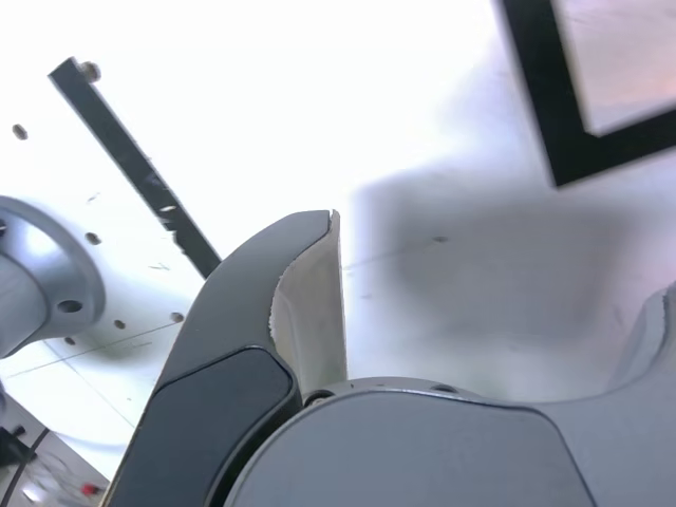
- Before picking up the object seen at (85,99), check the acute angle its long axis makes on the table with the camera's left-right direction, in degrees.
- about 60°
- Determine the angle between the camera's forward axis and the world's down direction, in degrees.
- about 34°
